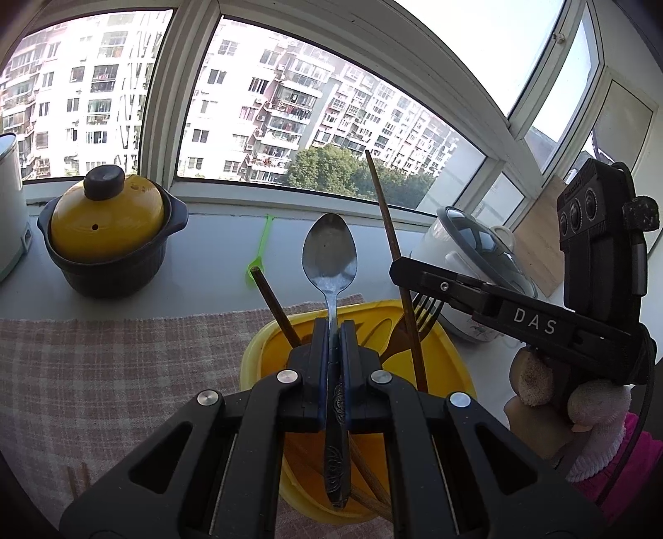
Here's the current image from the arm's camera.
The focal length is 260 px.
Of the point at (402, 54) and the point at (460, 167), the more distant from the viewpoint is the point at (460, 167).
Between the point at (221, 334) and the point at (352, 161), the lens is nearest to the point at (221, 334).
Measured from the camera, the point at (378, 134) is 49.3 centimeters away.
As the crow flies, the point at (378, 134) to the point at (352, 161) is 8.3 centimeters.
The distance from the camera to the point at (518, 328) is 7.9 centimeters.
